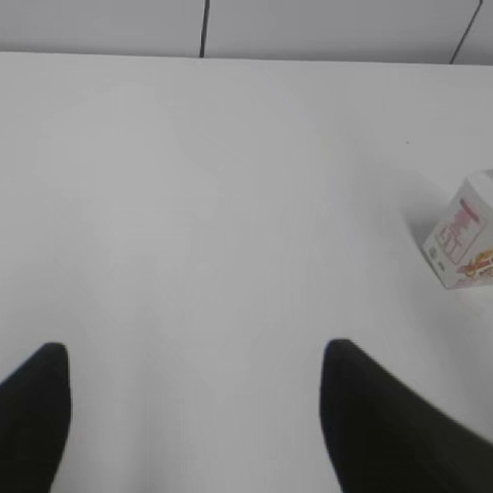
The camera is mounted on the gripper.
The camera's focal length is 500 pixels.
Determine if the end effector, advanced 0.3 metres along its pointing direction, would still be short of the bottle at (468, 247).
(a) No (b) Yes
a
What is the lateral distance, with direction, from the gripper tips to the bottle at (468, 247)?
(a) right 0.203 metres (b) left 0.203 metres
a
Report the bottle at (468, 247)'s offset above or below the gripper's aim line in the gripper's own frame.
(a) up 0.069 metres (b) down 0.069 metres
b
